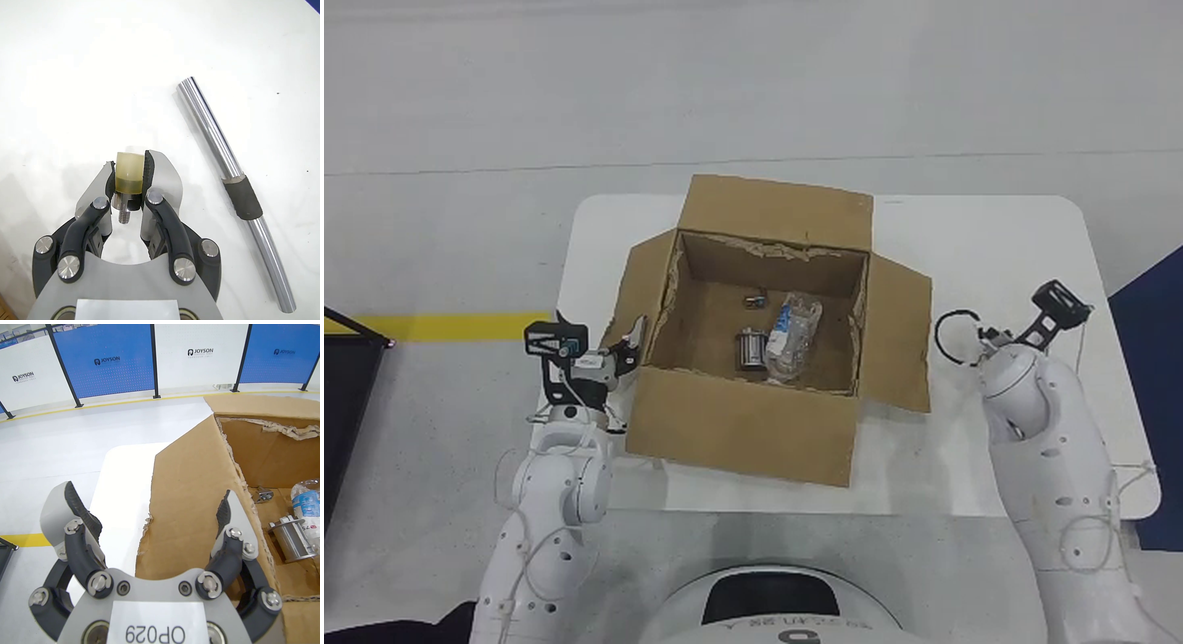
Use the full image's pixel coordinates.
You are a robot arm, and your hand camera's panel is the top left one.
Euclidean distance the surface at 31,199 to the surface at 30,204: 0.2 inches
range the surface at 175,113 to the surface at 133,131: 1.5 inches
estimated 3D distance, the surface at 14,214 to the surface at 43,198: 1.6 inches
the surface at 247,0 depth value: 5.3 inches
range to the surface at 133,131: 5.4 inches
